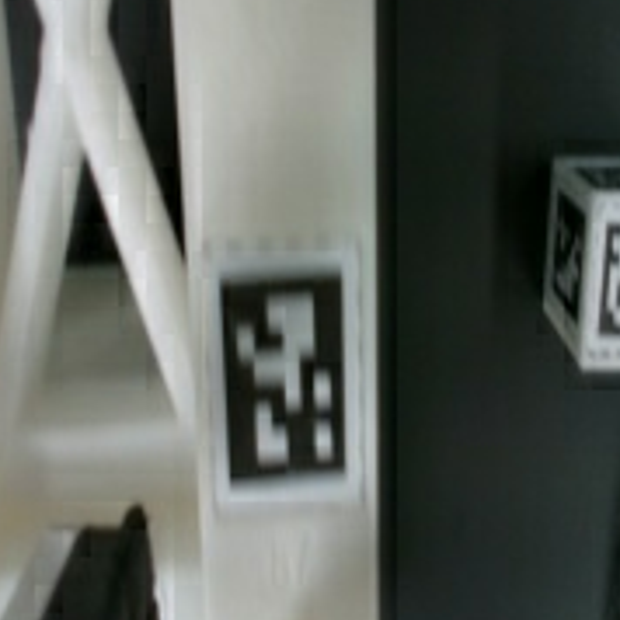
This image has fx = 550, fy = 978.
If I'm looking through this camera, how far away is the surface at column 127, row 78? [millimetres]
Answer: 183
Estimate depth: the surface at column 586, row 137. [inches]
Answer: 7.3
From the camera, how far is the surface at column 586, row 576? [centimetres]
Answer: 21.7
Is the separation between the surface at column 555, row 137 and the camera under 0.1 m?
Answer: no
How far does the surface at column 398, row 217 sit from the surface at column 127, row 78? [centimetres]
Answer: 9.4
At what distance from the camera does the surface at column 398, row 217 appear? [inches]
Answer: 7.5
